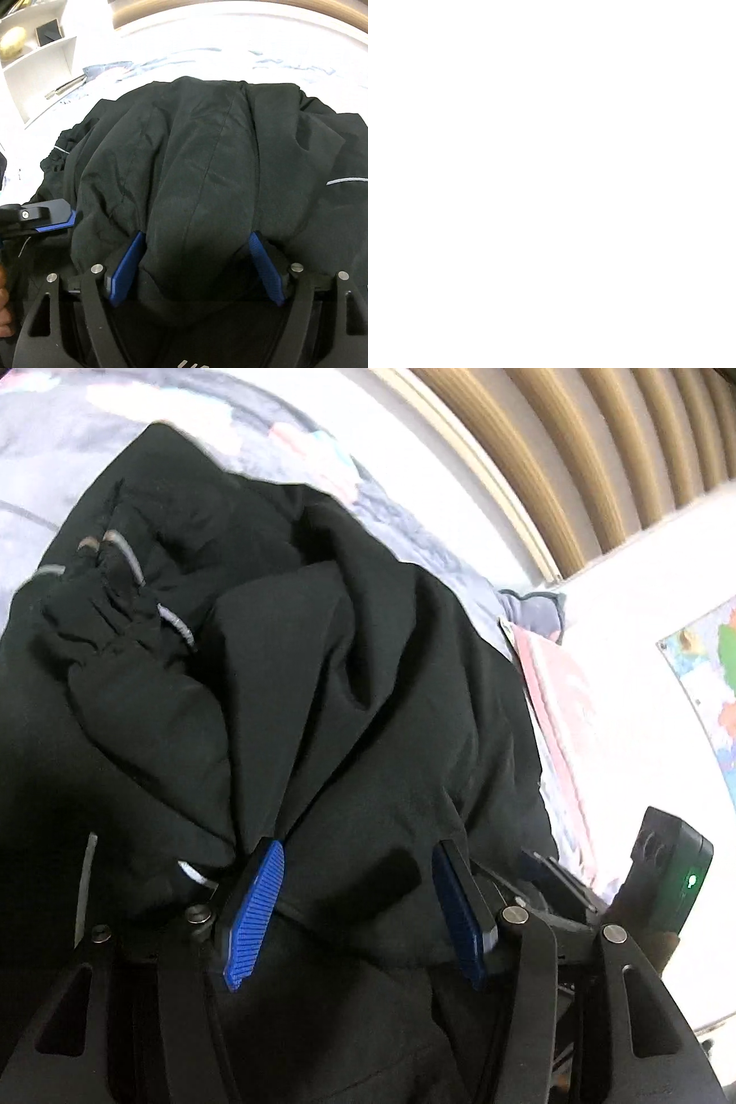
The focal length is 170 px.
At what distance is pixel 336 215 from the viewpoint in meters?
0.09

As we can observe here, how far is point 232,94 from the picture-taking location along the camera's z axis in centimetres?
15.1

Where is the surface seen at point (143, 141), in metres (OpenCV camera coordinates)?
(-0.037, -0.038, 0.152)

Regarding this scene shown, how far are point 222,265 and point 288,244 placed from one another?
0.05m

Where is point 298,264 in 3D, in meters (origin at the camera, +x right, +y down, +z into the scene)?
(0.054, 0.039, 0.063)

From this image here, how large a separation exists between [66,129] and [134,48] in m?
0.63

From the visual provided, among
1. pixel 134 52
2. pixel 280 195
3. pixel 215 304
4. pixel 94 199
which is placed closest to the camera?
pixel 215 304

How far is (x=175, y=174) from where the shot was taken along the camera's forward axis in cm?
11.6

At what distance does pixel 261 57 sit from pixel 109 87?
1.964 feet

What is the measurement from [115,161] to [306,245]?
0.17 m

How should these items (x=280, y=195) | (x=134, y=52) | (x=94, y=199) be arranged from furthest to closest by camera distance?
1. (x=134, y=52)
2. (x=94, y=199)
3. (x=280, y=195)

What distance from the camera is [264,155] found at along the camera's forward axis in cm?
12.2

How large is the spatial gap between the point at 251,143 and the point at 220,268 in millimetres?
92

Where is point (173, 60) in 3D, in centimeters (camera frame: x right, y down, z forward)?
(-5.5, -51.6, 59.7)

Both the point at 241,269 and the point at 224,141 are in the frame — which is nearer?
the point at 241,269

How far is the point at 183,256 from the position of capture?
0.292 ft

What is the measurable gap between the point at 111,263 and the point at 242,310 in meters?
0.07

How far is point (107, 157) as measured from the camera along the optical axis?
0.15 metres

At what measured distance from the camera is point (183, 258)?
88 millimetres

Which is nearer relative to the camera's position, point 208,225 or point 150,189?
point 208,225

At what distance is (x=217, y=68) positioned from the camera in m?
0.46

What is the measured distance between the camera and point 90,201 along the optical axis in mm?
130
